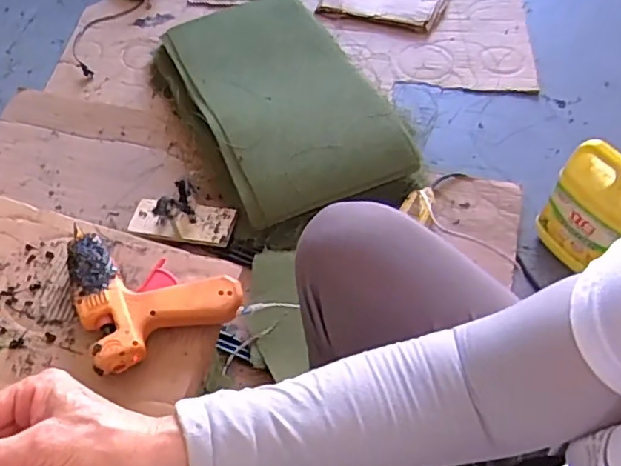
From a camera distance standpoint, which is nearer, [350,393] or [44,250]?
[350,393]

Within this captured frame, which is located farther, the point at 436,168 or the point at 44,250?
the point at 436,168

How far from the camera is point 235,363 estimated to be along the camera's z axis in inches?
35.86

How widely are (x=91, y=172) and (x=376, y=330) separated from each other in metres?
0.823

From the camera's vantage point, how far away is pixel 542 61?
51.09 inches

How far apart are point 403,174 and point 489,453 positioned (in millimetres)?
714

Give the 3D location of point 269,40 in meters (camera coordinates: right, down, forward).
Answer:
(-0.090, -0.417, 1.255)

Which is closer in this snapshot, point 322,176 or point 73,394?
point 73,394

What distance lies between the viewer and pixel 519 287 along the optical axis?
98.5cm

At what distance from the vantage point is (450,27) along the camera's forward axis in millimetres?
1360

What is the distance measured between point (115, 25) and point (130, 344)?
42.85 inches

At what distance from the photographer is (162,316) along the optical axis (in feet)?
1.894

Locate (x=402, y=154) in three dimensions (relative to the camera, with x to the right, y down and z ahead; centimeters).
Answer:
(16.2, -14.1, 106.5)

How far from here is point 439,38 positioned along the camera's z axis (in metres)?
1.329

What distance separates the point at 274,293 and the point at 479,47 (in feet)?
2.504

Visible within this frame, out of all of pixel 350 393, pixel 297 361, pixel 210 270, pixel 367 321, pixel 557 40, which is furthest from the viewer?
pixel 557 40

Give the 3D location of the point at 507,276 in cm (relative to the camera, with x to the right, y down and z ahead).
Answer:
(32.3, 7.1, 101.2)

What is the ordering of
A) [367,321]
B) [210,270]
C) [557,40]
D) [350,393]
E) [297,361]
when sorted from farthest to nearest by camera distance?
[557,40] → [297,361] → [210,270] → [367,321] → [350,393]

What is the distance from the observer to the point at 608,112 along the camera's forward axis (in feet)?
4.018

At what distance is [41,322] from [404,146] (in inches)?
27.36

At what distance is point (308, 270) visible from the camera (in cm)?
51.6

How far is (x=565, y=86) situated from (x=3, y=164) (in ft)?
3.837

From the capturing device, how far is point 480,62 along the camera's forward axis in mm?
1299
